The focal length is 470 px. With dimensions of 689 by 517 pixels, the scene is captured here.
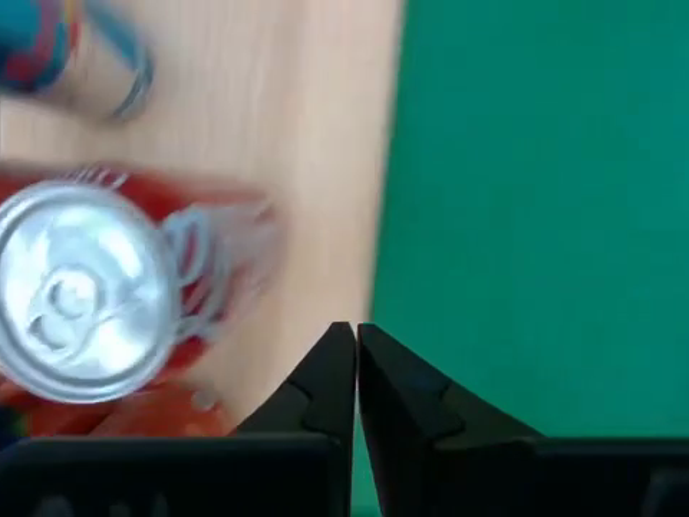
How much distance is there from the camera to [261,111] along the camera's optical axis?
8.53 inches

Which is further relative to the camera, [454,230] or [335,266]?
[454,230]

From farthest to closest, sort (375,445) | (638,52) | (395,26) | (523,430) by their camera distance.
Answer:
1. (638,52)
2. (395,26)
3. (375,445)
4. (523,430)

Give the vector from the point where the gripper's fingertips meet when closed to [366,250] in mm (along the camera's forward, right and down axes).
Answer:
(114, 8, -24)

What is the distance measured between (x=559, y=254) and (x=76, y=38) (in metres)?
0.253

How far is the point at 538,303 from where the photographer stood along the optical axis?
0.272 meters

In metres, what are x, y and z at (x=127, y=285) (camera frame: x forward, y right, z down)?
(0.100, -0.049, 0.006)

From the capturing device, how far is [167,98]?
0.216 m

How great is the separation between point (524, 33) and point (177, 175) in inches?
7.80

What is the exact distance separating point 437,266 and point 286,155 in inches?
4.33

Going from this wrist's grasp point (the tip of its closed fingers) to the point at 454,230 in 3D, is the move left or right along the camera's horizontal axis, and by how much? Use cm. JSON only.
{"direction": "right", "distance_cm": 6.0}

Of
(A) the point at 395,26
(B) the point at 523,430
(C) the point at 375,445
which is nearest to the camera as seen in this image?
(B) the point at 523,430

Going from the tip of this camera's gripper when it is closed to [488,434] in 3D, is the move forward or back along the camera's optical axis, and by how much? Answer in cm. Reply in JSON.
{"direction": "back", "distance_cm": 5.0}

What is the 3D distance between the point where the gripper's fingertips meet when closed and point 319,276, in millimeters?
116

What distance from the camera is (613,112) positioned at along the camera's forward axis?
260 mm

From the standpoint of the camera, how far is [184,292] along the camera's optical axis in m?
0.105

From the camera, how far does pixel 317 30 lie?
0.700 ft

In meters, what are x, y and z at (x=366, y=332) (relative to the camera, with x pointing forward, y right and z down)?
(0.100, 0.004, 0.016)

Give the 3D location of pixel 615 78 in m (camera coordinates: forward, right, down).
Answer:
(0.258, 0.143, -0.096)

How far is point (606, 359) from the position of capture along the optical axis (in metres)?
0.274

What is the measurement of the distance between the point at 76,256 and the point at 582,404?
27.8 centimetres

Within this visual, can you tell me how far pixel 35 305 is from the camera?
100 mm

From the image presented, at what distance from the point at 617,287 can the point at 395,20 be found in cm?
18.8

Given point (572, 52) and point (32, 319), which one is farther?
point (572, 52)

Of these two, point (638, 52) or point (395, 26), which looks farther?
point (638, 52)

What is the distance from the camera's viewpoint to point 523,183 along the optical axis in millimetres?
266
